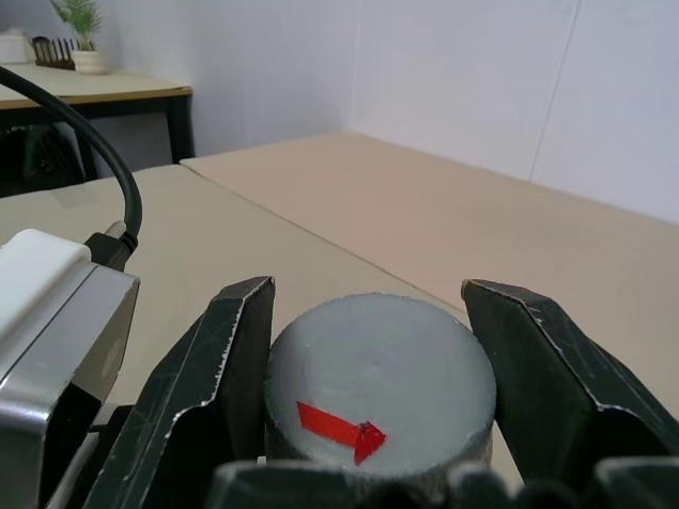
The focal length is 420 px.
If you stretched a string from point (72, 288) straight to point (242, 298), how long would it be? Roughly is fine.
Answer: 41 mm.
Which has the lower depth value, point (418, 473) or point (491, 324)?
Answer: Point (418, 473).
Give an estimate of the distance between the lid at (381, 378) and point (567, 35). Roughly is fine.
Answer: 655 mm.
what is distance of the lid at (381, 378) to the camera
Roughly is fine.
Answer: 78 mm.
Estimate the distance between the camera and point (355, 341). Roughly is fine.
Answer: 85 mm.
In terms of distance to the camera, which is greater: point (567, 35) or point (242, 298)?
Answer: Point (567, 35).
Tell me how far into the scene point (72, 288) sits, measured from the camera. Roughly is fine.
Answer: 88 mm.
